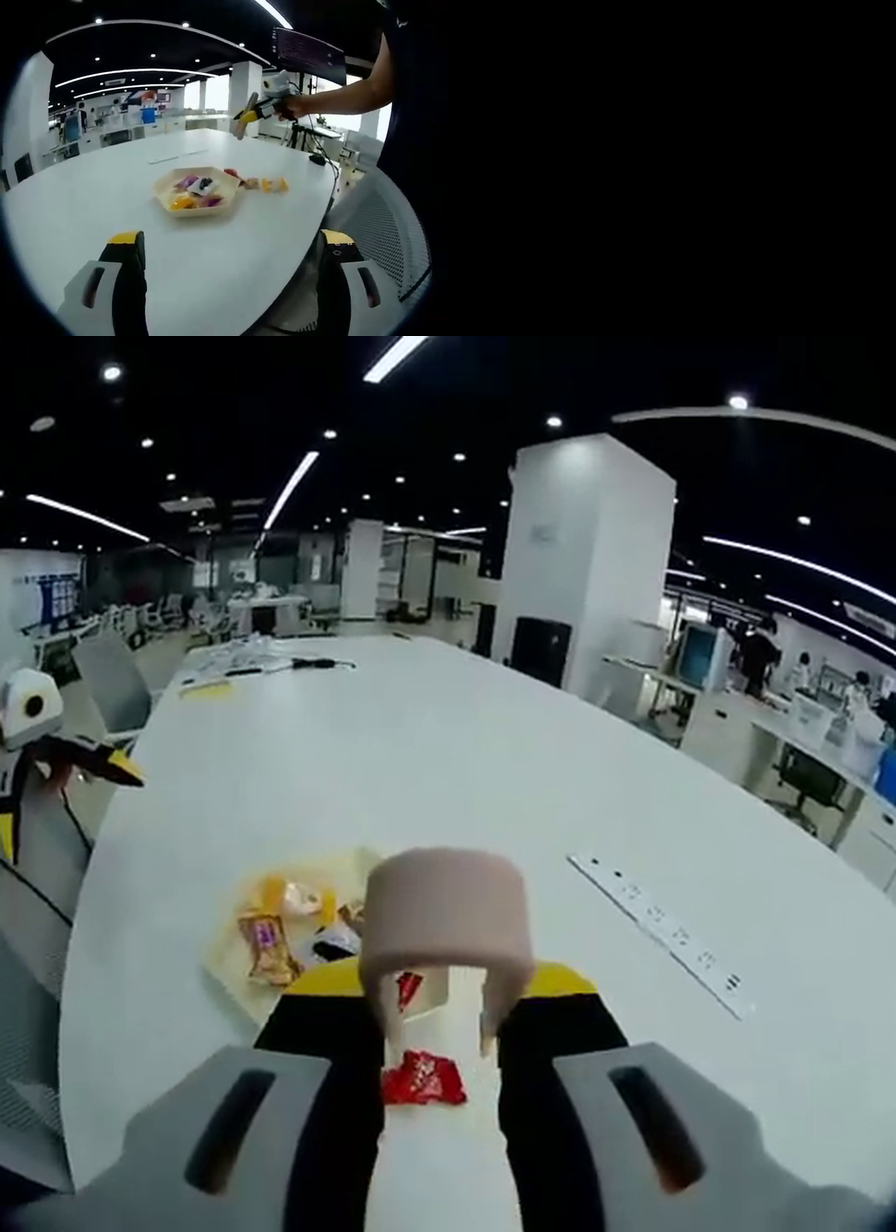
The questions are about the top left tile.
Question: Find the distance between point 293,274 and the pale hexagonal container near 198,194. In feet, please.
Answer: 0.8 ft

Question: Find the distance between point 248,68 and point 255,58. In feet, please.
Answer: 1.6 ft

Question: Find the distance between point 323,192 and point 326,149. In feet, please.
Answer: 10.0 ft

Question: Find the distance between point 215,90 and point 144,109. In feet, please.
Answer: 13.2 ft

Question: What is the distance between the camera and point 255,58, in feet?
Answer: 11.6 ft

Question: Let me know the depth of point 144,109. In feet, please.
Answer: 6.8 ft

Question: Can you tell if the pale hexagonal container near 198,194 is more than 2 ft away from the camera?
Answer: no

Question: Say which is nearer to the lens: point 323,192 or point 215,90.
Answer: point 323,192

